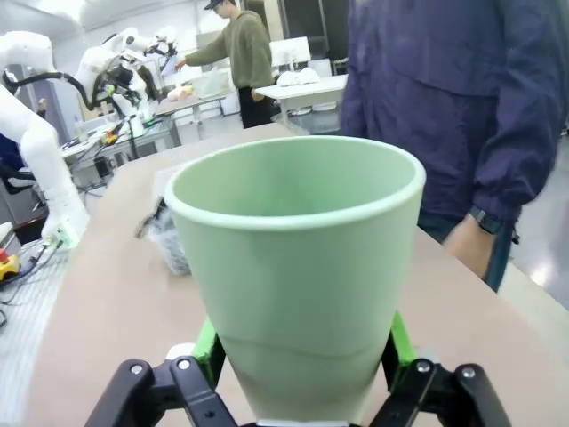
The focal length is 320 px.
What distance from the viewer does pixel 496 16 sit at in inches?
10.79

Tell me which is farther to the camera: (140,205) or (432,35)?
(140,205)

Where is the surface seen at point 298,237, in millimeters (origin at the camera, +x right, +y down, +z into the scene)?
(4, 2, 63)

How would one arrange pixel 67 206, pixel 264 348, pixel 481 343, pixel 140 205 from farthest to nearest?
1. pixel 67 206
2. pixel 140 205
3. pixel 481 343
4. pixel 264 348

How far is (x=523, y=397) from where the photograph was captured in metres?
0.176

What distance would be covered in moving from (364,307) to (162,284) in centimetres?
36.0

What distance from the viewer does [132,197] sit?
2.066 feet

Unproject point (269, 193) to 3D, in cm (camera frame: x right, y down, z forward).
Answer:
(-0.4, -1.2, 12.8)

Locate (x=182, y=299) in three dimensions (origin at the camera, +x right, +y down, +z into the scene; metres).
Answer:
(-0.112, 0.088, 0.361)

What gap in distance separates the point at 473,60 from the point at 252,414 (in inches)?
18.47

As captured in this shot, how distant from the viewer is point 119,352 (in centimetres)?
31.5

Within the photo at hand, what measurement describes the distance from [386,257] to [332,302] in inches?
0.64

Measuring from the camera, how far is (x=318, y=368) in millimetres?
89

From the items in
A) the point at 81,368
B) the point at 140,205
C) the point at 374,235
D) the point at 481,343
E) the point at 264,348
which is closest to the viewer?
the point at 374,235

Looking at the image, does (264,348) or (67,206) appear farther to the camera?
(67,206)

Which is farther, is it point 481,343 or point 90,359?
point 90,359

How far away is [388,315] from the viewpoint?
8.9 cm

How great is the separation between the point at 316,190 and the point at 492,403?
100 mm

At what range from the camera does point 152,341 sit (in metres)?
0.321

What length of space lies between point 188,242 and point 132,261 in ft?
1.373

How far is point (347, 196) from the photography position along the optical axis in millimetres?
122

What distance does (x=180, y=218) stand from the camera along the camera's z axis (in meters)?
0.074
